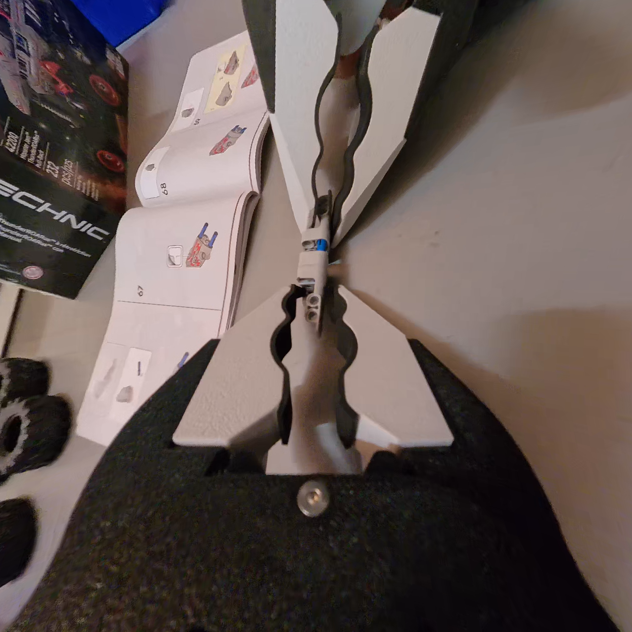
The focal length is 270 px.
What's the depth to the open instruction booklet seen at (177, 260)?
7.9 inches
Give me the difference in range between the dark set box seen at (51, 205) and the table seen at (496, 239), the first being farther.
3.3 inches
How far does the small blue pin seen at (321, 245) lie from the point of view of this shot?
5.6 inches
